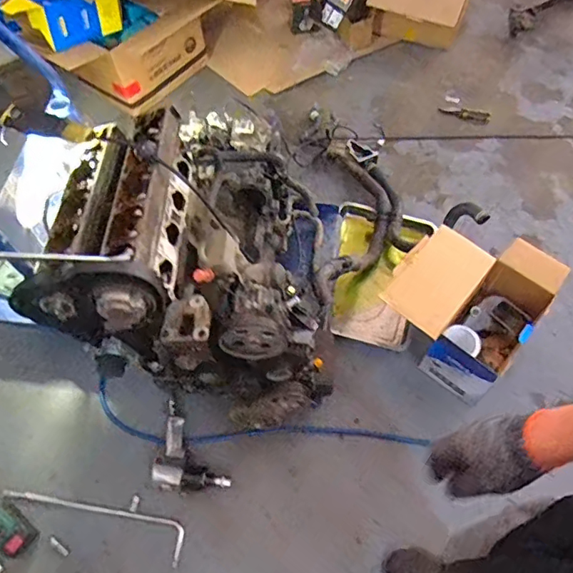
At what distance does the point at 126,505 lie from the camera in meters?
1.353

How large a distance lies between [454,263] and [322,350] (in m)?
0.461

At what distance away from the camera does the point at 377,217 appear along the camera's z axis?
1728 millimetres

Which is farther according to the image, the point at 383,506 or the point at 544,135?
the point at 544,135

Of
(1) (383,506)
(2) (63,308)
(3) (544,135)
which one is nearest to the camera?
(2) (63,308)

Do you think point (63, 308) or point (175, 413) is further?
point (175, 413)

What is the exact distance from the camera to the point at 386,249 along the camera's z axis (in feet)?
5.519

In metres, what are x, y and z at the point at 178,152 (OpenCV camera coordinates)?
(-0.245, -0.303, 1.138)

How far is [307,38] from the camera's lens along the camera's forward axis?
2.264 m

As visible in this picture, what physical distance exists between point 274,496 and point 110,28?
1.778 meters

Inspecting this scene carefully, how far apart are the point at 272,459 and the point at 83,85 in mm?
1698

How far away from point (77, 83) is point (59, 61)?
231mm

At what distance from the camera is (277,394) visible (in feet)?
3.860

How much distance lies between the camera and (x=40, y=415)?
57.91 inches

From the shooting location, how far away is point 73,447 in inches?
55.29

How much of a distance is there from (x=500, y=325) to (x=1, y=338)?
1653 mm

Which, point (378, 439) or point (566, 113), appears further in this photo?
point (566, 113)

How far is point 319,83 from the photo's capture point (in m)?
2.324

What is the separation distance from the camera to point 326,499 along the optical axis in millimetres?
1374

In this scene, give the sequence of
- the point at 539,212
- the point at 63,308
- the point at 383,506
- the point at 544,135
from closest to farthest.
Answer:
the point at 63,308
the point at 383,506
the point at 539,212
the point at 544,135

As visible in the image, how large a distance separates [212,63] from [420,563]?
2.195m

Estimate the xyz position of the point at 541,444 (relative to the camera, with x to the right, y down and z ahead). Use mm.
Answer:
(246, 153, 491)

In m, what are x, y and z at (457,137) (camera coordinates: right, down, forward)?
(0.680, -0.595, 2.015)
